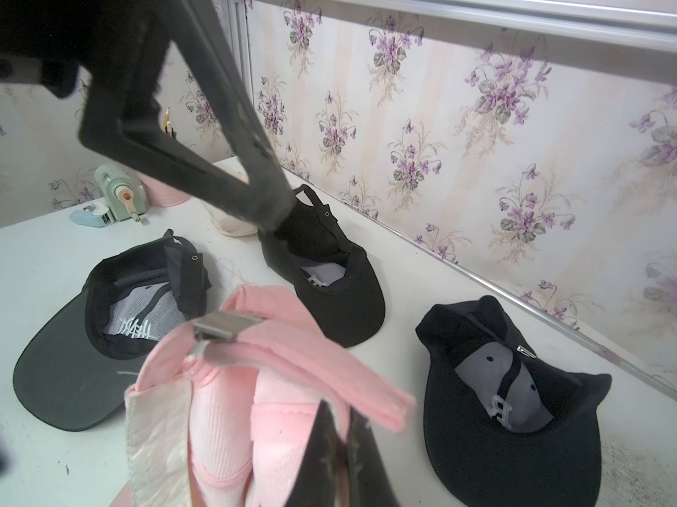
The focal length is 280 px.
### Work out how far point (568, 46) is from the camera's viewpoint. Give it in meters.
0.383 metres

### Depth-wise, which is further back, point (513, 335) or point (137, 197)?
point (137, 197)

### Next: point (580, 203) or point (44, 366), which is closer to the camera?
point (44, 366)

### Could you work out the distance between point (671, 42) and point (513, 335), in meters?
0.342 metres

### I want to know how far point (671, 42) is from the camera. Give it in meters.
0.299 metres

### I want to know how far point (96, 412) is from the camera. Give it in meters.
0.324 metres

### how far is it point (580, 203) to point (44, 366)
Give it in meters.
0.774 metres

